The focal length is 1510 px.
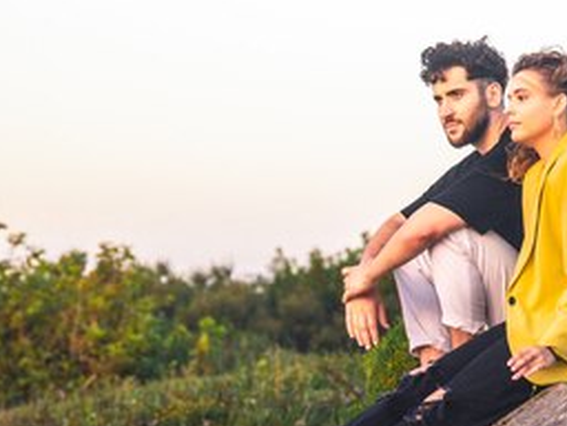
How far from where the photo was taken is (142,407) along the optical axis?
11.2 meters

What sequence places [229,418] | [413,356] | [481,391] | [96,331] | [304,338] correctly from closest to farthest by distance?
[481,391] < [413,356] < [229,418] < [96,331] < [304,338]

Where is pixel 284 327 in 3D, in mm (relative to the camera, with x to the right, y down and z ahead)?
(13, 1380, 18205)

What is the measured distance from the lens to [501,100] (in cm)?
696

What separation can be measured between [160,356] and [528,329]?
1055 cm

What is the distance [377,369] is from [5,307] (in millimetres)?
7655

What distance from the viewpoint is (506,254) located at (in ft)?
21.3

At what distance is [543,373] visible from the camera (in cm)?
536

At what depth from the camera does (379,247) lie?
6947 millimetres

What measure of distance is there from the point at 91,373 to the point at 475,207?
8.57 m

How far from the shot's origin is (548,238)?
5381mm

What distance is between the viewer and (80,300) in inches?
598

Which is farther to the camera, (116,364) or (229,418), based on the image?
(116,364)

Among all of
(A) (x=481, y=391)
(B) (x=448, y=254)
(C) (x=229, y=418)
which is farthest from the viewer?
(C) (x=229, y=418)

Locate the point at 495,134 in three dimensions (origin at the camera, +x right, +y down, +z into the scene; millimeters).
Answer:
(964, -358, 6930)

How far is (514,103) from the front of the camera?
18.8ft

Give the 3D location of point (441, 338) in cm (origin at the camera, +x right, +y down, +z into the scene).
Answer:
(71, 56, 679)

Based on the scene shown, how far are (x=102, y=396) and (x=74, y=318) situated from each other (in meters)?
2.87

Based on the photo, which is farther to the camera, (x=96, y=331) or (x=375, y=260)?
(x=96, y=331)

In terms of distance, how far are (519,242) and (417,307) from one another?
0.60 meters

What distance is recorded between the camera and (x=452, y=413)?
564 centimetres

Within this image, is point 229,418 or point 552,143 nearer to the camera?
point 552,143

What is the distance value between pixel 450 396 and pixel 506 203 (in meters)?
1.21
